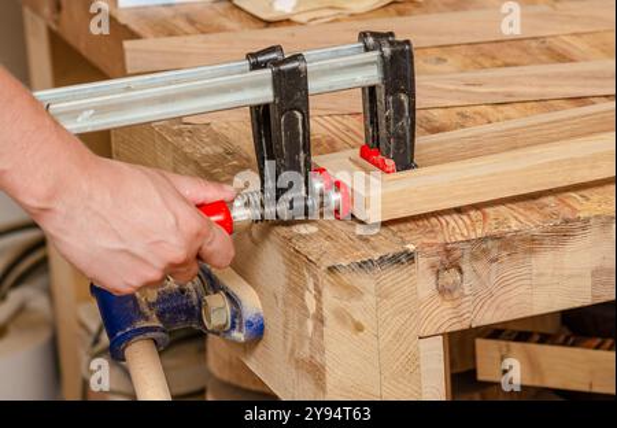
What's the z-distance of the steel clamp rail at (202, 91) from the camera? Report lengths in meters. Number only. 1.704
